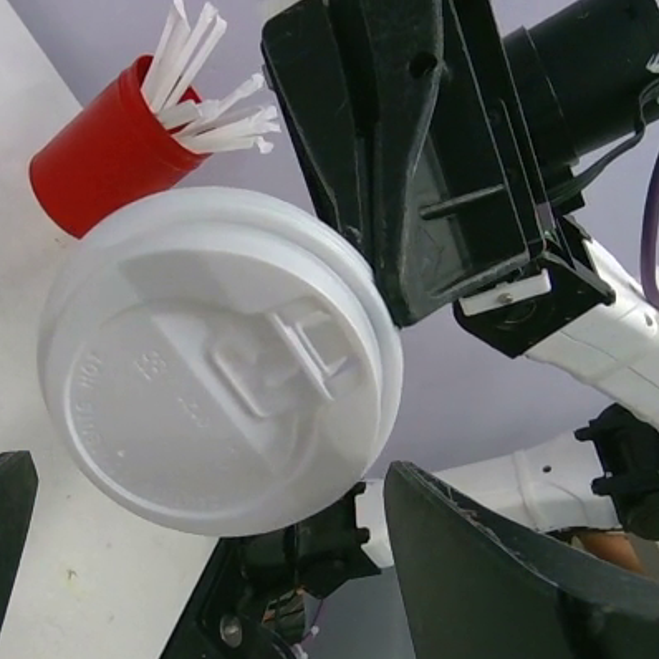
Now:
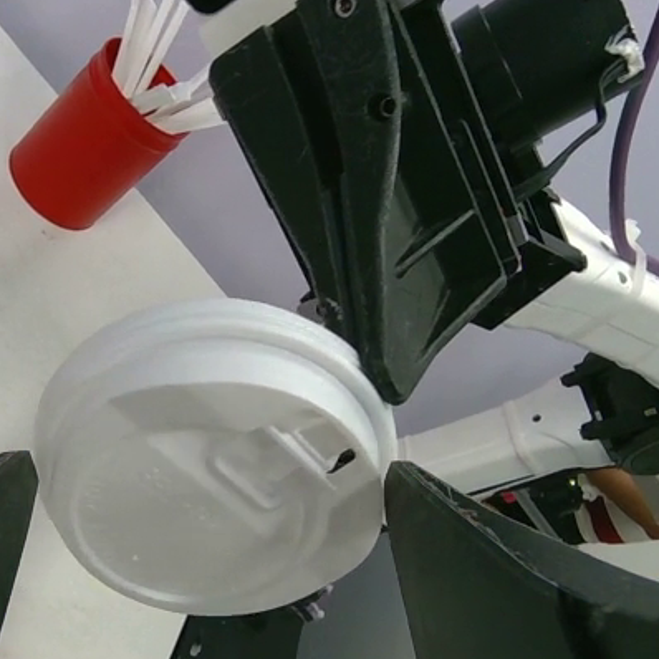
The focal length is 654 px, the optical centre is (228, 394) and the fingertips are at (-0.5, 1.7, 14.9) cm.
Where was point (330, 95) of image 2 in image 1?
[374, 54]
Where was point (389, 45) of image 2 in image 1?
[437, 11]
